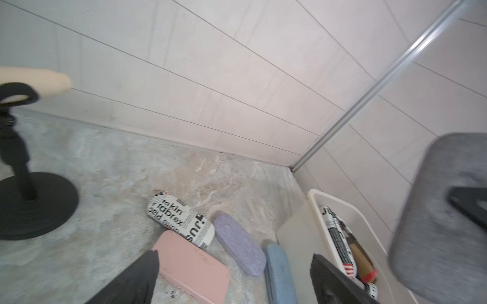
For alignment with the pink case at (190, 268), would you move the gripper left or right?
=> left
How far forward along the gripper's axis does the pink case at (190, 268) sit relative to the gripper's fingertips?
=> 135 millimetres
Figure out if the end effector must move up or down in its own image frame to point at the pink case at (190, 268).
=> down
